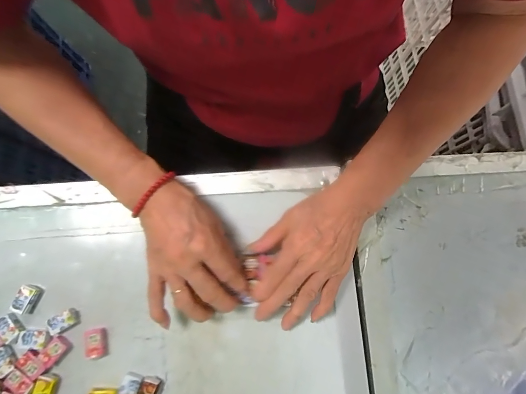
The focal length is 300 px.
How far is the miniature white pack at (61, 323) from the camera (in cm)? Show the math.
Endpoints: (48, 329), (79, 313)
Physical size: about 3.6 cm
Apparent size = sqrt((79 - 48)^2 + (329 - 313)^2) = 35 px
Depth = focal length * physical size / apparent size = 300 * 3.6 / 35 = 30.9 cm
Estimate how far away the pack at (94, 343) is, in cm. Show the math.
Endpoints: (95, 328), (95, 359)
Physical size: about 3.1 cm
Apparent size = 359 - 328 = 31 px
Depth = focal length * physical size / apparent size = 300 * 3.1 / 31 = 30.0 cm
